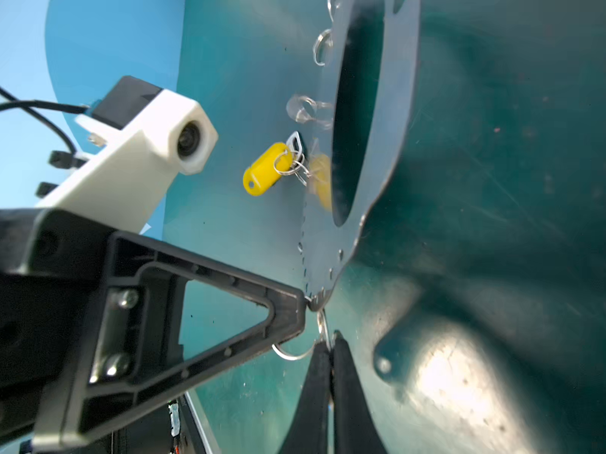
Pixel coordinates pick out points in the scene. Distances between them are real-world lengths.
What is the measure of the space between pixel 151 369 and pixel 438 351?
117mm

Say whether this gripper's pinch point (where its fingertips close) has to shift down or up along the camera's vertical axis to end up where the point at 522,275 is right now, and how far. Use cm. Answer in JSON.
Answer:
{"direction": "up", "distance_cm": 2.7}

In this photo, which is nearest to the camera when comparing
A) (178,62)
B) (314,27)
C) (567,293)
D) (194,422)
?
(567,293)

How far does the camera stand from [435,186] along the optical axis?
0.359ft

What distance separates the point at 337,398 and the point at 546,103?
0.112m

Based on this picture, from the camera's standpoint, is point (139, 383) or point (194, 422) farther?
point (194, 422)

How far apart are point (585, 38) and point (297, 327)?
136mm

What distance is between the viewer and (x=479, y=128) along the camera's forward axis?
9.5cm

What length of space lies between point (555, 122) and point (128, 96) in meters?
0.171

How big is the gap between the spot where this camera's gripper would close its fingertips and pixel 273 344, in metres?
0.020

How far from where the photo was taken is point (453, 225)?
10.3cm

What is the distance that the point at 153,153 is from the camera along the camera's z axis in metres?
0.123

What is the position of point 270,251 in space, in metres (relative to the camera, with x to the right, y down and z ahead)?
(-0.026, 0.018, 0.221)

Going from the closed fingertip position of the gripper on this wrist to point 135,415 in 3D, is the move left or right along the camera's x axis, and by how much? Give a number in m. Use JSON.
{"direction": "left", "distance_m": 0.065}

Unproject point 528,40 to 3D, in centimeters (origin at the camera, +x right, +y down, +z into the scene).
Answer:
(8.3, -6.4, 8.1)

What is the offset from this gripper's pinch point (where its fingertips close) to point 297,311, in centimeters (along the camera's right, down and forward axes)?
(-1.0, -1.3, 0.6)

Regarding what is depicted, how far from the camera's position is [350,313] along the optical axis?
0.150 meters

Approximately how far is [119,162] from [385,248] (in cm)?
12.6

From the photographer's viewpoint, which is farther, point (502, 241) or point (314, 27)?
point (314, 27)

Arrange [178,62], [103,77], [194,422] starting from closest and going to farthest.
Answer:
[194,422]
[103,77]
[178,62]

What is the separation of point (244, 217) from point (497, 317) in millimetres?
222

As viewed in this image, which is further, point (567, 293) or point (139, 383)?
point (139, 383)

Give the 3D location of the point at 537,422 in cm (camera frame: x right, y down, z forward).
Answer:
(7.9, 6.2, 8.3)

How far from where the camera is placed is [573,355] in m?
0.075

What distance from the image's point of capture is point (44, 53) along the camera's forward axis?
47.6 centimetres

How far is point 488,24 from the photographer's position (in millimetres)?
91

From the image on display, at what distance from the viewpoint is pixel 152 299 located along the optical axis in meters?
0.110
